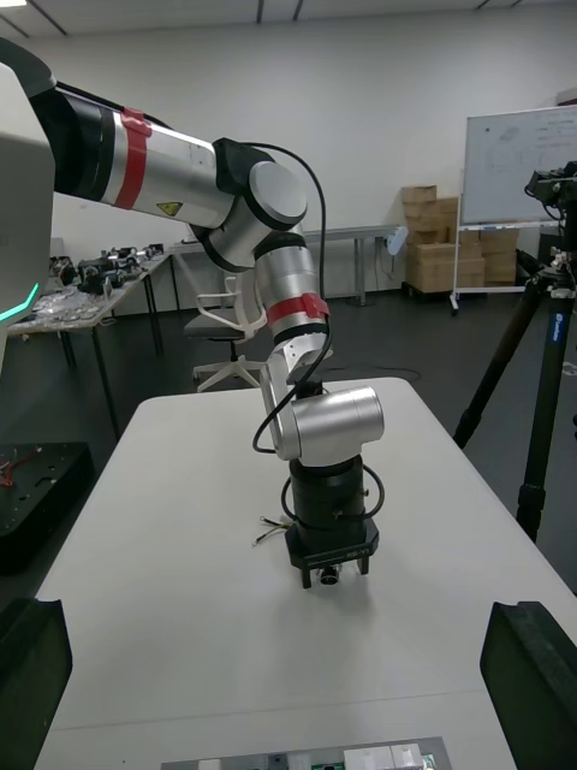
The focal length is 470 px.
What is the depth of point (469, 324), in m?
4.24
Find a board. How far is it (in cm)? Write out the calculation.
Location: (498, 159)
Edges: (519, 112), (519, 220)
Apparent size = 220 - 112 = 108 px
Real size ≈ 84.9 cm
Depth = focal length · real size / apparent size = 470 · 84.9 / 108 = 369.5 cm
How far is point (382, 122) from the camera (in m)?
4.46
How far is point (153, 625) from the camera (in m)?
0.60
